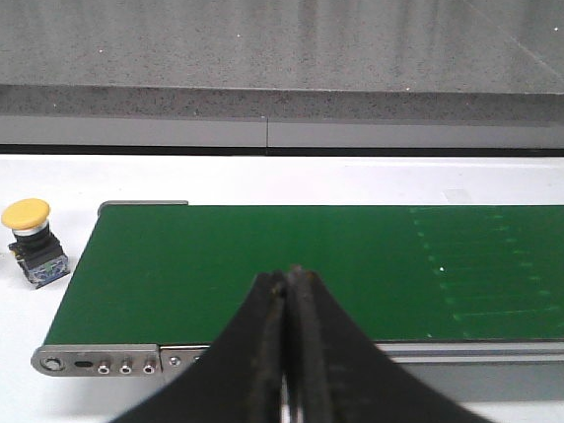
[INFO] the surface at (503, 314) camera range: 350 mm
[INFO] the surface at (360, 55) depth value: 671 mm
[INFO] the surface at (2, 408) distance from lens: 357 mm
[INFO] depth to the surface at (439, 228): 424 mm
[INFO] the surface at (125, 44) vs the surface at (366, 413) farther: the surface at (125, 44)
[INFO] the surface at (41, 235) camera depth: 427 mm
